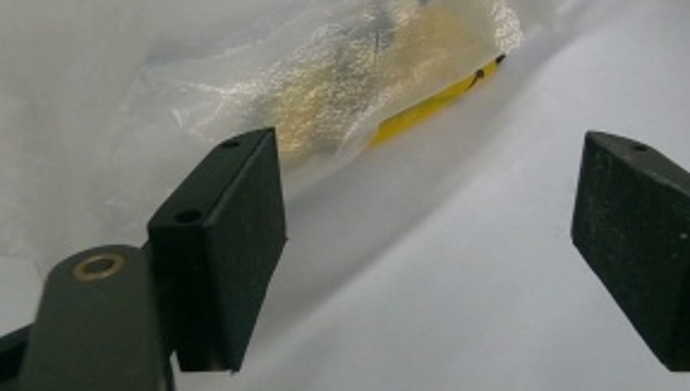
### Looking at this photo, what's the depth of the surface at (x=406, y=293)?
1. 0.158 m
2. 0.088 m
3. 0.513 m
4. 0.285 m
1. 0.158 m

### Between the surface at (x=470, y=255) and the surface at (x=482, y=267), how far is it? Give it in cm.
0.5 cm

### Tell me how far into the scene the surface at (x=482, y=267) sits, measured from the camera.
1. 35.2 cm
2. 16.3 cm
2. 16.3 cm

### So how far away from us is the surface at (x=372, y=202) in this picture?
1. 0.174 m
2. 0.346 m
1. 0.174 m

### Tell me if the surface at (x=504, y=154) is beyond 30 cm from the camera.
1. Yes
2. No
2. No

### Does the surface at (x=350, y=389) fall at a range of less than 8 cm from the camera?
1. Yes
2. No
2. No

